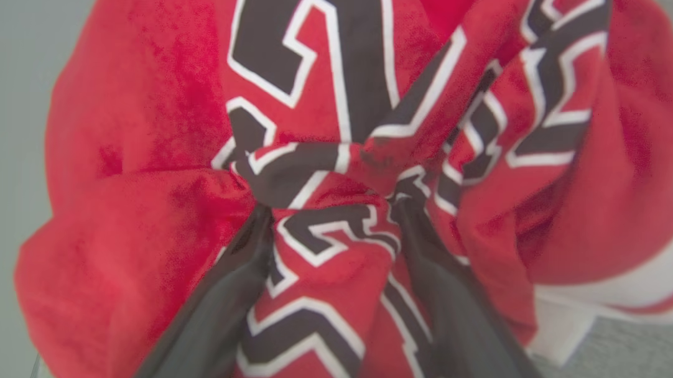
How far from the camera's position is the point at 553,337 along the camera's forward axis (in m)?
0.088

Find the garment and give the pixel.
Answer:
(143,160)

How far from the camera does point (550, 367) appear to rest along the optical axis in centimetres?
9.3

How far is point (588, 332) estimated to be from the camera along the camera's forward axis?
92 mm

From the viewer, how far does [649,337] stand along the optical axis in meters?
0.087

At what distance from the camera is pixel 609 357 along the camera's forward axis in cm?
9.0
